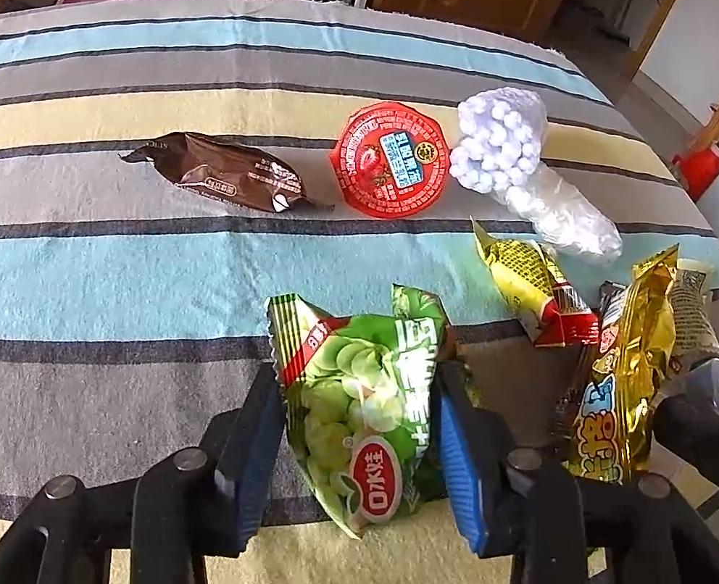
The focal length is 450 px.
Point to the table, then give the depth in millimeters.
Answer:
(25, 274), 126 millimeters

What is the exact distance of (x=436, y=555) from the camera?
10.9cm

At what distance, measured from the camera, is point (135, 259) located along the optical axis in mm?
142

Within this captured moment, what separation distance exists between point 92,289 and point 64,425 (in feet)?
0.158

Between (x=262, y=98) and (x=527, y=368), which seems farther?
(x=262, y=98)

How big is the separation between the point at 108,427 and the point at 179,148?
0.102 m

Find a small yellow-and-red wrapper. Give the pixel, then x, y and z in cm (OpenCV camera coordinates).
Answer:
(535, 288), at (6.1, 0.0, 14.5)

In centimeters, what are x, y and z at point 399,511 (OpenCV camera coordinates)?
(1.0, 5.6, 10.4)

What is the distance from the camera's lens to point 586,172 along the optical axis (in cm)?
24.4

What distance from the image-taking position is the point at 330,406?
0.353ft

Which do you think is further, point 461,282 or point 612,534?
point 461,282

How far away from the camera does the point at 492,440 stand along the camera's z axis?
86 mm

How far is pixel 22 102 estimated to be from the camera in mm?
174

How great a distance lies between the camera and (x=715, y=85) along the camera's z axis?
1599 millimetres

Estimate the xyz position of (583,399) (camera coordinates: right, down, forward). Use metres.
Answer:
(0.069, 0.034, 0.123)

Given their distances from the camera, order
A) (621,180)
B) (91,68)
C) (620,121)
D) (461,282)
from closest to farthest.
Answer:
(461,282)
(91,68)
(621,180)
(620,121)

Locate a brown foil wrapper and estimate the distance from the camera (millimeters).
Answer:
[227, 180], 157 millimeters

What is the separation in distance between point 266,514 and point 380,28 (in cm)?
32.9

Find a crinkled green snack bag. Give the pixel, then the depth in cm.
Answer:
[372,404], 10.6 cm

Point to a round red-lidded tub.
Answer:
[391,161]

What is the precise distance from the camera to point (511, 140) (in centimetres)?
14.7

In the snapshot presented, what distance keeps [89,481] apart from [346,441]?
73 millimetres
